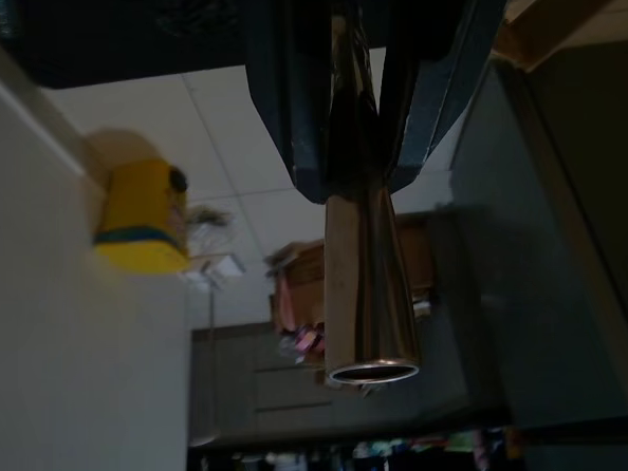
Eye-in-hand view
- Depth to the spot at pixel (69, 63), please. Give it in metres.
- Approx. 0.928 metres
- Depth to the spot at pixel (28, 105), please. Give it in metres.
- Approx. 0.934 metres
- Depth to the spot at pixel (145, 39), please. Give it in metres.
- Approx. 0.890 metres
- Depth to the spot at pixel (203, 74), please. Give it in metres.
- Approx. 0.987 metres
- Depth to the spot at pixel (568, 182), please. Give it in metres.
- Approx. 0.842 metres
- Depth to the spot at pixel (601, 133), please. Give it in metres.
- Approx. 0.880 metres
